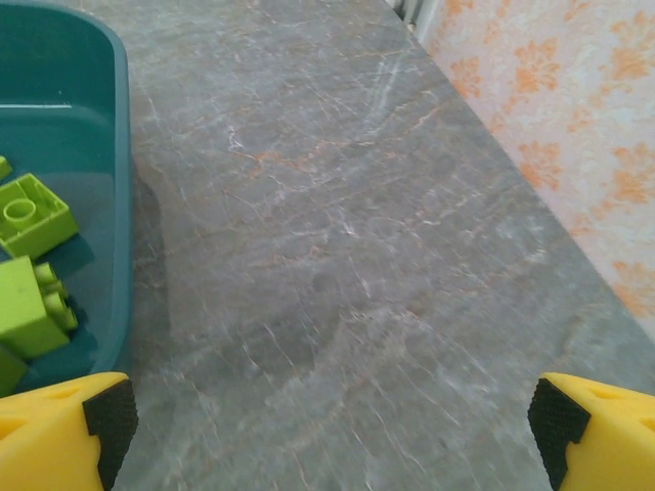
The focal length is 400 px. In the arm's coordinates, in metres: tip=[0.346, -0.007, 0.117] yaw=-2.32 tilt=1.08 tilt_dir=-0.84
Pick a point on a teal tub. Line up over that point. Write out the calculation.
Teal tub: pixel (64, 104)
Spot straight below the gripper: (293, 456)
Offset right in the picture ≈ -0.158 m
Offset up in the picture ≈ 0.195 m
Picture right, in the arm's axes = (cos(yaw), sin(yaw)) = (cos(-2.32), sin(-2.32)) = (-0.681, -0.732)
Picture up, in the arm's axes = (-sin(yaw), cos(yaw)) = (0.732, -0.681)
Move = offset right × picture right + offset up × picture up = -0.158 × (-0.681, -0.732) + 0.195 × (0.732, -0.681) = (0.250, -0.017) m
Goal = tip + move = (0.346, -0.007) + (0.250, -0.017) = (0.596, -0.024) m
Distance to move = √(0.250² + (-0.017)²) = 0.251 m
Already lined up (within 0.02 m)? 0.251 ≥ 0.02, so no
